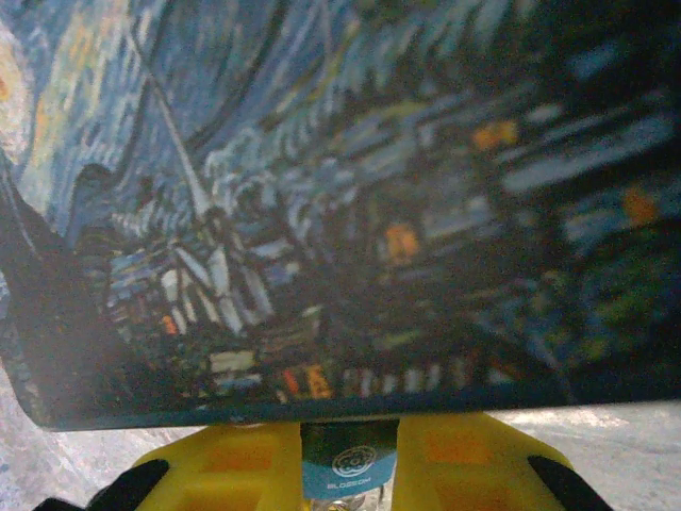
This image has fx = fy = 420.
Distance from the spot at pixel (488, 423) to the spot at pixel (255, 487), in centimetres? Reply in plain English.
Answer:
A straight line from the spot at pixel (255, 487) to the spot at pixel (488, 423) would be 4.1 centimetres long.
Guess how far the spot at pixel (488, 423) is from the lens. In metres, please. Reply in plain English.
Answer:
The z-distance from the camera to the spot at pixel (488, 423) is 0.073 metres.
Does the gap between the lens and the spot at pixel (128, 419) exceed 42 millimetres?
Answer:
Yes
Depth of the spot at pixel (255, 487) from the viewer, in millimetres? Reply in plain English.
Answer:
In this image, the depth of the spot at pixel (255, 487) is roughly 59 millimetres.
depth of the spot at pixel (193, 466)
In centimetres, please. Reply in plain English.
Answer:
In this image, the depth of the spot at pixel (193, 466) is roughly 6.2 centimetres.
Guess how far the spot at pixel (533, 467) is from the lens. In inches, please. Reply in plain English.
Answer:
The distance between the lens and the spot at pixel (533, 467) is 2.4 inches.
